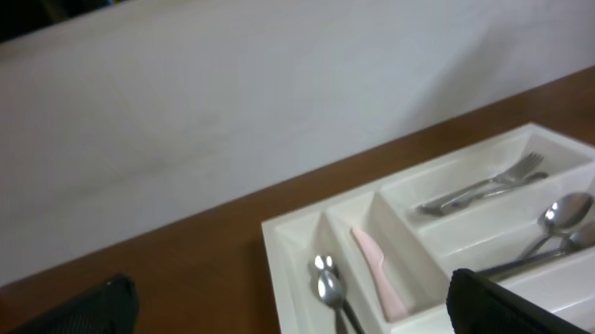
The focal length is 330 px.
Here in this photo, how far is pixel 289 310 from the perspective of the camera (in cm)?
33.3

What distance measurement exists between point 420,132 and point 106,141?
0.596 metres

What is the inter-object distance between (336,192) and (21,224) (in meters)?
0.584

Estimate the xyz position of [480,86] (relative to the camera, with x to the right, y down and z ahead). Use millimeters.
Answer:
(374, -164, 671)

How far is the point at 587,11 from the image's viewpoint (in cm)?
64.8

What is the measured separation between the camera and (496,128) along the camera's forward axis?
0.607 m

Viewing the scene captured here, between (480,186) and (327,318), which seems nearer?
(327,318)

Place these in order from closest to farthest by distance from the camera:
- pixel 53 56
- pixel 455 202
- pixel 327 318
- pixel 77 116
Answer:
pixel 327 318, pixel 455 202, pixel 53 56, pixel 77 116

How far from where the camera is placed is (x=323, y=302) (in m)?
0.391

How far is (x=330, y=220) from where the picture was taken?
44.9 centimetres

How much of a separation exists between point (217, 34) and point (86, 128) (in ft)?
0.899

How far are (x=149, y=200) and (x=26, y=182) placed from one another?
20.6 cm

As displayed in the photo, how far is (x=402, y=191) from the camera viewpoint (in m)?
0.479

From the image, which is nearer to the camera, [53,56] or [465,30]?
[53,56]

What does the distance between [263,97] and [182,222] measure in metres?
0.292

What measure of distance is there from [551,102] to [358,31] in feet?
1.306

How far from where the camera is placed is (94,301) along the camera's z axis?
7.5cm

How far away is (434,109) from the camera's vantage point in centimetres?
67.2

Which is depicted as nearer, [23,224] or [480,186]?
[480,186]

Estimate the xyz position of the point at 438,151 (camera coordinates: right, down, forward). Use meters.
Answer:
(0.255, -0.028, 0.597)

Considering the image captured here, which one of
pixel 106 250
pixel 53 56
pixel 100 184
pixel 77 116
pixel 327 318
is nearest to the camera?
pixel 327 318

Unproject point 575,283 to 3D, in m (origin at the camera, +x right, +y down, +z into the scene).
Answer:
(0.260, 0.110, 0.305)

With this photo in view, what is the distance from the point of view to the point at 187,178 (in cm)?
62.8
